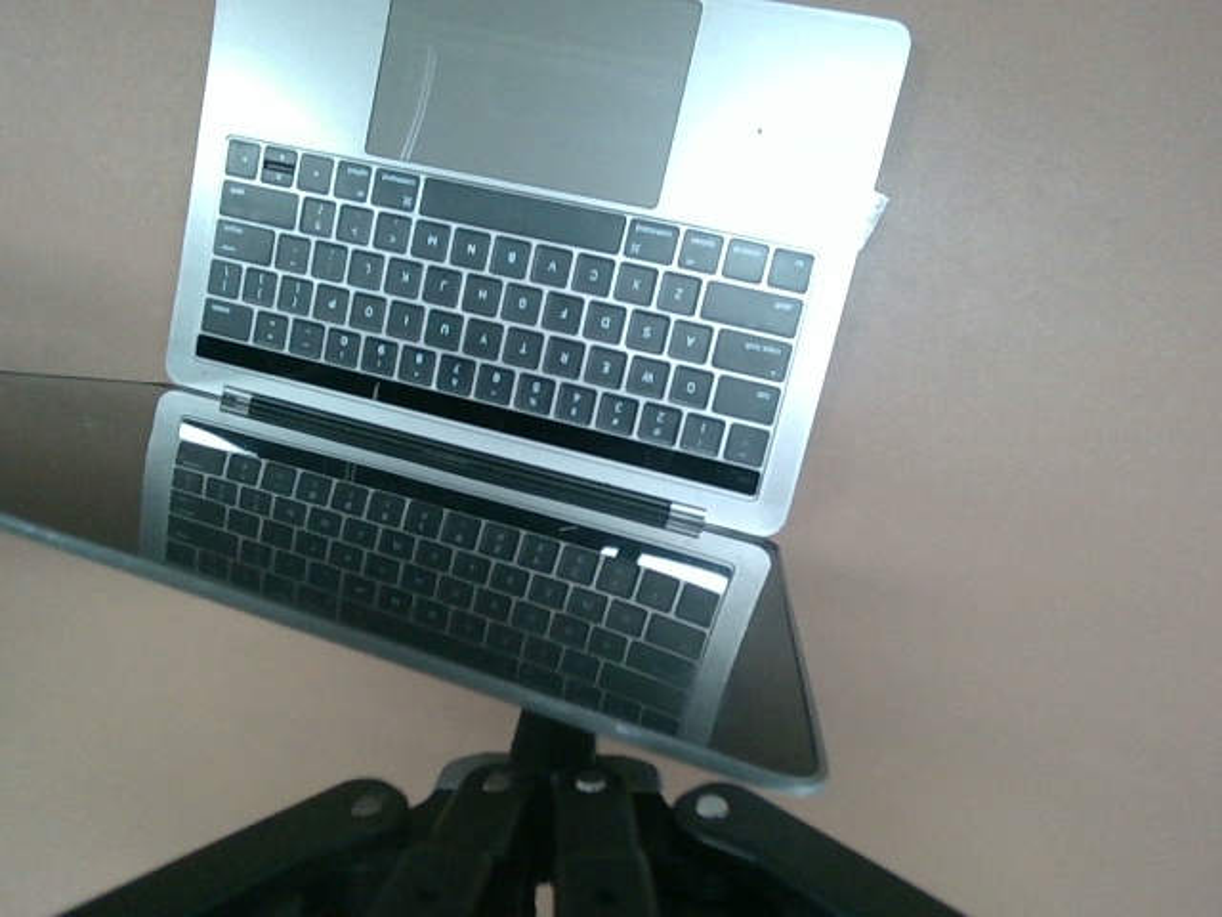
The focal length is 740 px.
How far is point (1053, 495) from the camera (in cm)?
30.1
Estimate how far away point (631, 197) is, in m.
0.311
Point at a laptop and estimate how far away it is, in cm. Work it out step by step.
Pixel: (520, 253)
Edge pixels: (180, 269), (828, 364)
Size in the image = √((828 − 180)² + (364 − 269)²) = 655 px
Actual size ≈ 30.6 cm
Distance = focal length × actual size / size in the image = 740 × 30.6 / 655 = 34.6 cm
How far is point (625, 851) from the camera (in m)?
0.095
